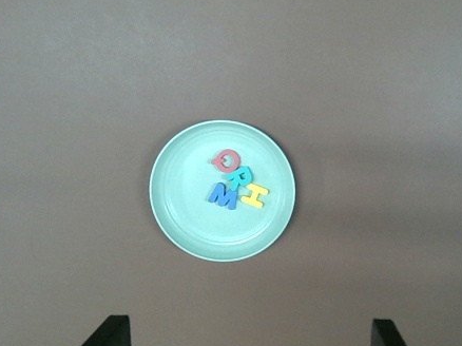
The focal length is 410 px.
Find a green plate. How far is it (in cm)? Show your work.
Position in the image: (176, 214)
Endpoints: (149, 190), (295, 190)
Size in the image = 295 − 149 = 146 px
Real size ≈ 20.0 cm
Depth = focal length × real size / size in the image = 410 × 20.0 / 146 = 56.2 cm
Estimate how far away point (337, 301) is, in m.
0.629
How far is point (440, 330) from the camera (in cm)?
64.9
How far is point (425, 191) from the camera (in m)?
0.600
